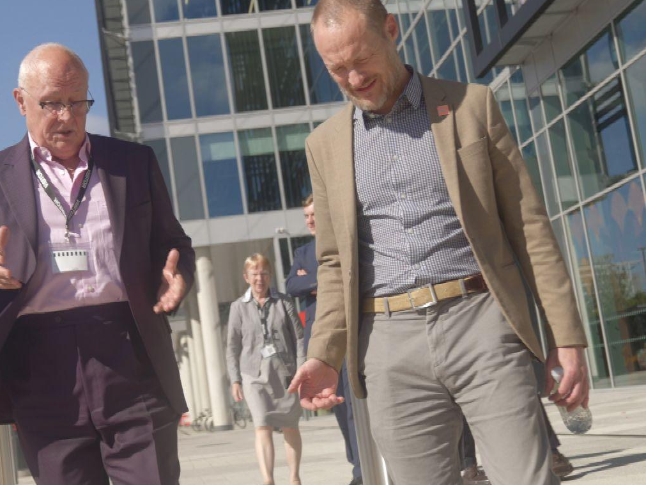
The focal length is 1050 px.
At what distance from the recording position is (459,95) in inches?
129

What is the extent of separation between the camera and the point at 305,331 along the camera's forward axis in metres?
8.59

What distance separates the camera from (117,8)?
1414 inches

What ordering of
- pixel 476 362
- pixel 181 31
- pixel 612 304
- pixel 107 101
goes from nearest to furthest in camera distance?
pixel 476 362 < pixel 612 304 < pixel 181 31 < pixel 107 101

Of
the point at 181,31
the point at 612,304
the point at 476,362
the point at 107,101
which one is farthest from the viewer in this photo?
the point at 107,101

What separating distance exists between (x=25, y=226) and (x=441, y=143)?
1.32m

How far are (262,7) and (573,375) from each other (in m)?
31.4

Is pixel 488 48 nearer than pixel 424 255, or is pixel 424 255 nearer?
pixel 424 255

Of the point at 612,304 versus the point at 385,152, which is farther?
the point at 612,304

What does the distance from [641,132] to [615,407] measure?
16.0 feet

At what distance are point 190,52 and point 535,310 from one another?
2997 cm

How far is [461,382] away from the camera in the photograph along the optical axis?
3063 millimetres

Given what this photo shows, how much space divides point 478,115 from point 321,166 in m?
0.56

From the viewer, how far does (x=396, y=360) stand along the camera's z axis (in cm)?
314

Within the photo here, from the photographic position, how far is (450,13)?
24910 mm

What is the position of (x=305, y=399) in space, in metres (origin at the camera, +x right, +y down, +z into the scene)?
(-0.06, 0.51, 3.40)

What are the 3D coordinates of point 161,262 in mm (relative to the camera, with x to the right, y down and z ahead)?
(-548, 68, 3529)

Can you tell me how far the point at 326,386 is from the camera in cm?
336

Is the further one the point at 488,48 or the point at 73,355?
the point at 488,48

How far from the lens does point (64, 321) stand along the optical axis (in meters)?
3.23

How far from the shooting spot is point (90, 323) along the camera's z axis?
323 centimetres

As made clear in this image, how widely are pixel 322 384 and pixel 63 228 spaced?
0.98 m

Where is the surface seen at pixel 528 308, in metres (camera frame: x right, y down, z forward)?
(0.60, 0.19, 3.14)
